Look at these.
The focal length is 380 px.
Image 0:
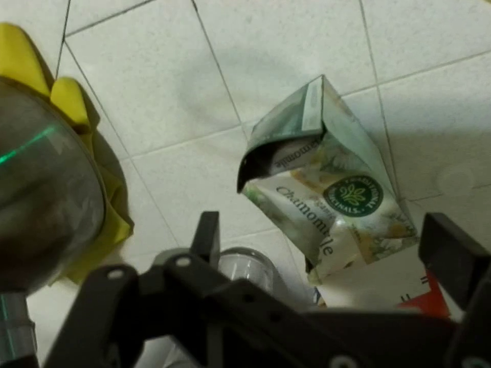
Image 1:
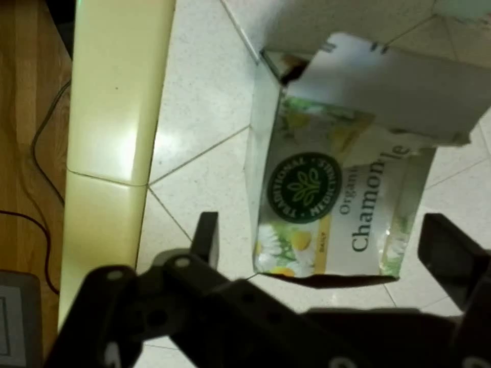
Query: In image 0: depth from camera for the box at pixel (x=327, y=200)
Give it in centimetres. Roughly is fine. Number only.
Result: 21
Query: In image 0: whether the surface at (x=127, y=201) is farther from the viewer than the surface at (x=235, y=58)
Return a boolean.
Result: true
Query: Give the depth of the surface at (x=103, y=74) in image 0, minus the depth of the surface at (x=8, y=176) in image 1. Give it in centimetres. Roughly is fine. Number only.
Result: -89
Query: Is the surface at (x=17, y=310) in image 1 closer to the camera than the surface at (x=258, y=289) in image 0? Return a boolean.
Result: false
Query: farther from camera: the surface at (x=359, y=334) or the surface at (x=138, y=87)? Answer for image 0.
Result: surface at (x=138, y=87)
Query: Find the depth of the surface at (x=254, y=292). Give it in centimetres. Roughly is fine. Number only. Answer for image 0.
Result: 9
